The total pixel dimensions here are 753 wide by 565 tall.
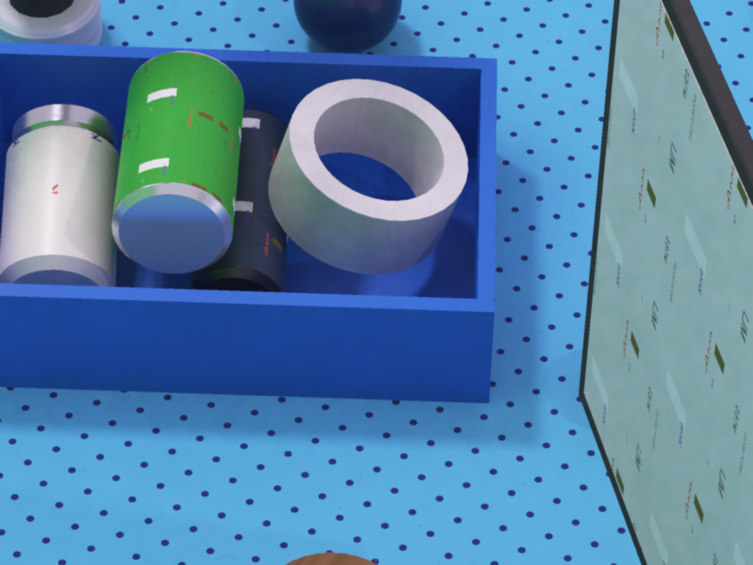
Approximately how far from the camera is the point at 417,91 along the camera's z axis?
183.3 centimetres

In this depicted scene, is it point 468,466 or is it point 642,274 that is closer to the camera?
point 642,274

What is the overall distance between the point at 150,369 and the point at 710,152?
1.828ft

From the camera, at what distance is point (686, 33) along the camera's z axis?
1.259 metres

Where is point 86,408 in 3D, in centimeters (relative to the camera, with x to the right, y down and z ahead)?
(-16.0, 7.0, 173.7)

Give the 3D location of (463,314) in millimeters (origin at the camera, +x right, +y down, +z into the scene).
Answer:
(47, 17, 1690)

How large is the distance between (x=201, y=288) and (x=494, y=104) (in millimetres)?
203

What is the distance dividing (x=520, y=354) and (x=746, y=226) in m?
0.559

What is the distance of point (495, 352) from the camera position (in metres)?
1.769

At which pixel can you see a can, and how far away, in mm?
(179, 163), 1702 mm

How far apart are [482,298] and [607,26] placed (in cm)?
32.2

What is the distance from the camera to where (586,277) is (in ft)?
5.936

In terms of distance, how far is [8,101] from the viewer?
1.850 m

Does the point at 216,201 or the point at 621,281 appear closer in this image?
the point at 621,281

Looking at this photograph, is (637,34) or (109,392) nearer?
(637,34)

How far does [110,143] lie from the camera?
1785 mm

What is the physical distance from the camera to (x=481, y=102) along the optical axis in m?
1.799

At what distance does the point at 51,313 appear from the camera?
1701mm
